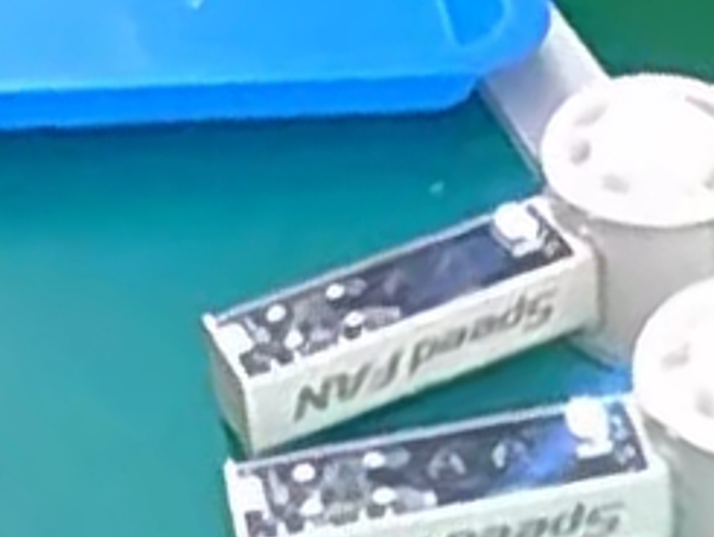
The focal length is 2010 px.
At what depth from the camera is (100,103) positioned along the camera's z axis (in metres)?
0.617

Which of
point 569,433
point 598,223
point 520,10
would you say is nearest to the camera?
point 569,433

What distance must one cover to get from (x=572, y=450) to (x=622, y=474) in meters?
0.012

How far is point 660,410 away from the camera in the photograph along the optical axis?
1.471 feet

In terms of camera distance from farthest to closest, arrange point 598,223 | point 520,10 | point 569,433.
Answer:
point 520,10, point 598,223, point 569,433

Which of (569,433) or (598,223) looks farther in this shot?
(598,223)

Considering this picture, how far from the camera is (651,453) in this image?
44.9cm

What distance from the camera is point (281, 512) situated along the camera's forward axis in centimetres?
44.9

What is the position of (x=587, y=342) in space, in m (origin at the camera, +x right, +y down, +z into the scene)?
(0.061, 0.020, 0.533)

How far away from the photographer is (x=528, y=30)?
24.52 inches

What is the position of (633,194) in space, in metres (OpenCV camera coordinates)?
(0.069, -0.018, 0.500)

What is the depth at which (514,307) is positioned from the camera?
1.665 ft

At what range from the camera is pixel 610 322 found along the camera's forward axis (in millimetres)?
530

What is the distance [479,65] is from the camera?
0.631m

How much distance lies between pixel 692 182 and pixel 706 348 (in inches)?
2.58

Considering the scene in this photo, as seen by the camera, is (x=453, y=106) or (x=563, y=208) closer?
(x=563, y=208)

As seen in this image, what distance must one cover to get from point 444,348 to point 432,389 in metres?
0.014

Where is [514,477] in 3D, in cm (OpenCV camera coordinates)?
(3.5, 4.6, 45.2)

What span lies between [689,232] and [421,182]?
0.376ft

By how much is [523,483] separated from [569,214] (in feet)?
0.284

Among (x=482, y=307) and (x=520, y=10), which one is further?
(x=520, y=10)

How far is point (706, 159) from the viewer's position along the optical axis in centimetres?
50.8
